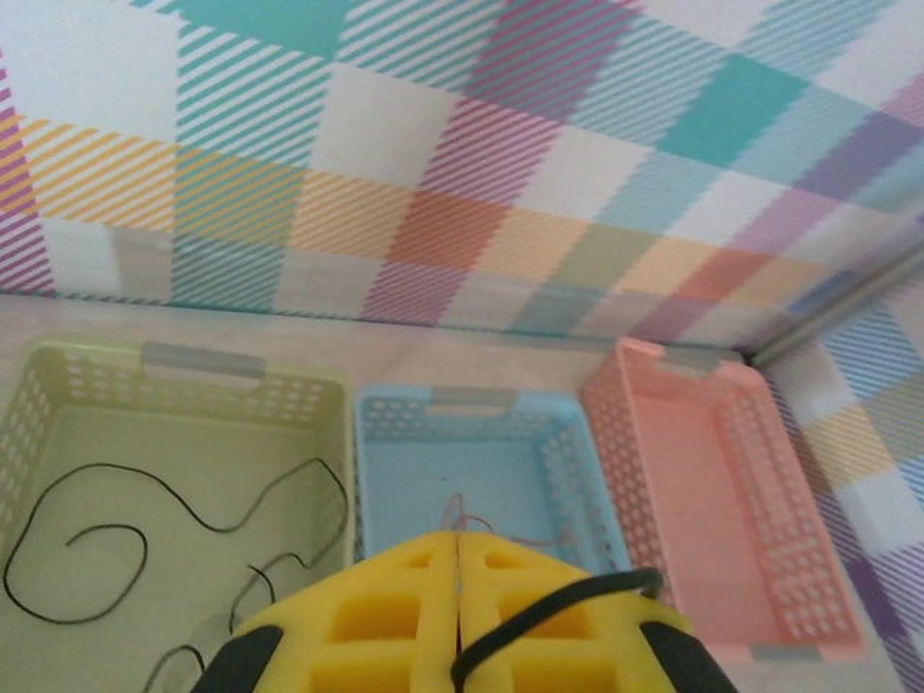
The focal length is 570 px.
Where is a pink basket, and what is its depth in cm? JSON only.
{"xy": [711, 494], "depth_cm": 62.7}
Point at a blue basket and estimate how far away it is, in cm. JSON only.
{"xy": [514, 451], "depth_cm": 54.9}
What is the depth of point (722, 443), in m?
0.671
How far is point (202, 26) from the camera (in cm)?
31.7
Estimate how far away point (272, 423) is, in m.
0.463
